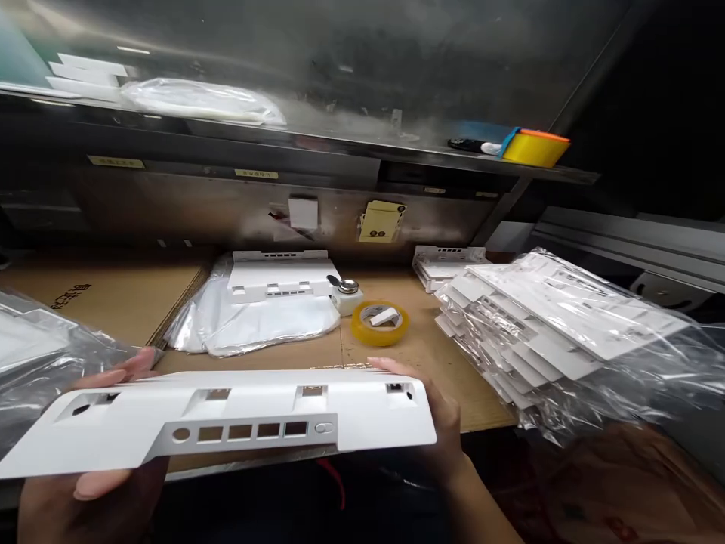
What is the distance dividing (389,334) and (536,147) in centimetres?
49.3

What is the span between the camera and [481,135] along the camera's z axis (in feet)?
1.52

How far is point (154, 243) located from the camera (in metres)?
0.59

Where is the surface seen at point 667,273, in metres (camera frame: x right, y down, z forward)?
(0.647, 0.003, 0.466)

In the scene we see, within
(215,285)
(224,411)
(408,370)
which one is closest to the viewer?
(224,411)

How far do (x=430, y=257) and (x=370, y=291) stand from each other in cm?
21.6

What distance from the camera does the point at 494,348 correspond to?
360 millimetres

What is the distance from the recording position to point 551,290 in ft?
1.18

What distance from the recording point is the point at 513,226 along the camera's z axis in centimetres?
80.1

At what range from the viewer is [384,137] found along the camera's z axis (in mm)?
456

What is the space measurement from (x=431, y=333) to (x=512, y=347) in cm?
18.0

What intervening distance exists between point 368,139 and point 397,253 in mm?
367

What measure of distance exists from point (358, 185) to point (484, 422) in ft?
2.19

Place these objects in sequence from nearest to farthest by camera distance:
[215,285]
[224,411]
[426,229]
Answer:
[224,411] → [215,285] → [426,229]

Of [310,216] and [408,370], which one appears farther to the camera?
[310,216]

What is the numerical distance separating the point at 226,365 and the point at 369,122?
2.005 ft

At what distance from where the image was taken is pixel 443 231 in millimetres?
656

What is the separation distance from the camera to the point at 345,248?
65.7 centimetres

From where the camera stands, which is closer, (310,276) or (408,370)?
(408,370)

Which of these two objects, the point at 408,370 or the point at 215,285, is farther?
the point at 215,285

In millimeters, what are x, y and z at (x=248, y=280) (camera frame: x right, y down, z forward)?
(-234, 24, 502)

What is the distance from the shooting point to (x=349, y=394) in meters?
0.17

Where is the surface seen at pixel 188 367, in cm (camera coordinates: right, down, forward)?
(-27.0, 19.7, 38.1)
